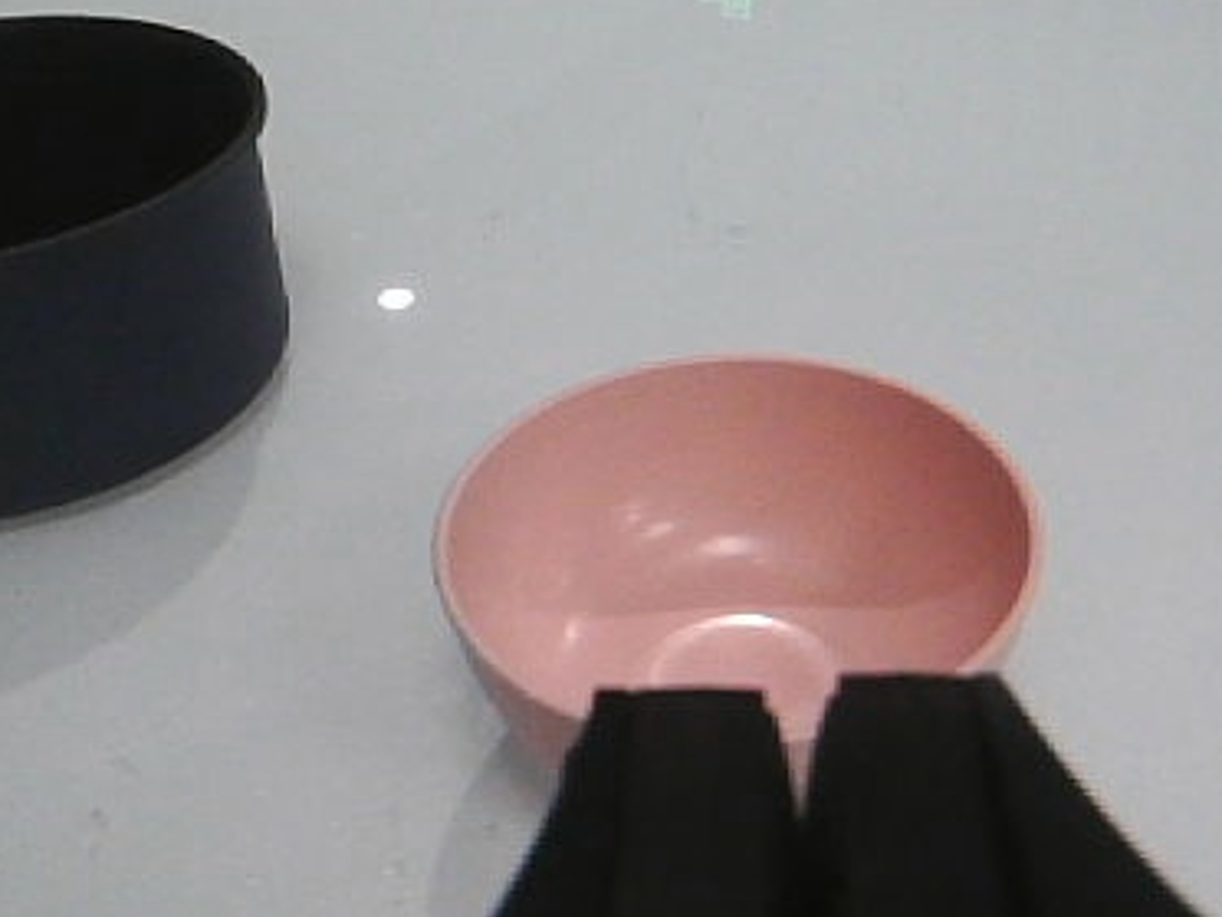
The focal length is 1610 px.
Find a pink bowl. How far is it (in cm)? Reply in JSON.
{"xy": [776, 524], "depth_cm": 42.2}
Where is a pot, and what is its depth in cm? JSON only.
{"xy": [1, 277], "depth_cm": 40.7}
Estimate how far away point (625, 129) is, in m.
0.672
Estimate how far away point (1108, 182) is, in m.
0.634
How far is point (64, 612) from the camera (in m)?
0.423
